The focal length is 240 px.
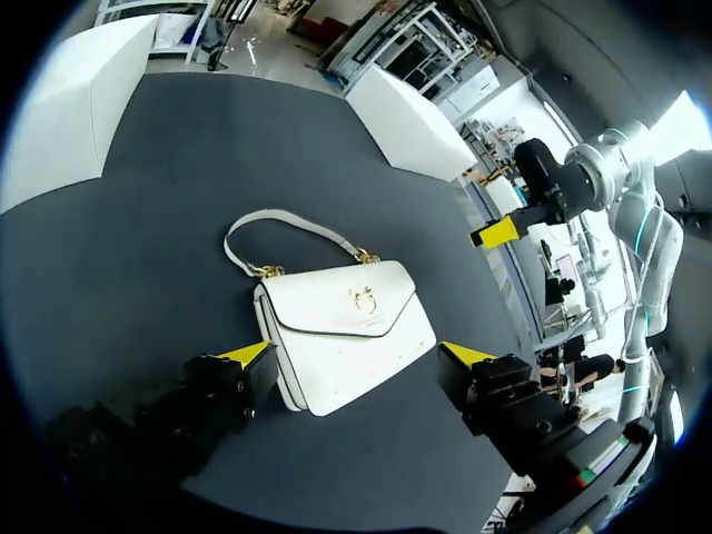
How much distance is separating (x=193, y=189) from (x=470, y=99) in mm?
5245

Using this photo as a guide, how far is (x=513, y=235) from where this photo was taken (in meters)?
0.207

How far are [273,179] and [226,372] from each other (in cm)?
31.0

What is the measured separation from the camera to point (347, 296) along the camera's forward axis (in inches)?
9.59

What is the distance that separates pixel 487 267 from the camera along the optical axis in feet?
2.305

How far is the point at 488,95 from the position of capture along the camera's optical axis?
3424 mm

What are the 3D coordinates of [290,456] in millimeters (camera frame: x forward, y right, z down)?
(179, -68, 200)

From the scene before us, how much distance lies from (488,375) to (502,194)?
163.0 cm

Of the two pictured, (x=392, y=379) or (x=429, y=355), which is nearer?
(x=392, y=379)

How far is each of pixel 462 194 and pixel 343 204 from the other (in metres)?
0.694

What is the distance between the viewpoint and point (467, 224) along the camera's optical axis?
2.432ft

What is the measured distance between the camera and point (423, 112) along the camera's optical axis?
52.1 centimetres

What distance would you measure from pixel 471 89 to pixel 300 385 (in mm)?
5192

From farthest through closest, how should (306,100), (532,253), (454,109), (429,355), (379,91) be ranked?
(454,109), (532,253), (379,91), (306,100), (429,355)

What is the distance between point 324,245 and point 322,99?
477 millimetres

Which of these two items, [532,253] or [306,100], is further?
[532,253]

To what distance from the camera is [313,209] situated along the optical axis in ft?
1.127

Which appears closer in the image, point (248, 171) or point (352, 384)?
point (352, 384)

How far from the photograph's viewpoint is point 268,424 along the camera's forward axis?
0.186 meters

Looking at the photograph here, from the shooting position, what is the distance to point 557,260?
12.223 ft

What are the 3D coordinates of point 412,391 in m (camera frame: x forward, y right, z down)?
(0.309, 0.084, 0.188)

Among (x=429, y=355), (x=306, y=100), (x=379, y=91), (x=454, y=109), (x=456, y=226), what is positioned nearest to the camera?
(x=429, y=355)

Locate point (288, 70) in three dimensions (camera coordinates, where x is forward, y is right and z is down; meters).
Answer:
(2.175, -0.864, -2.513)
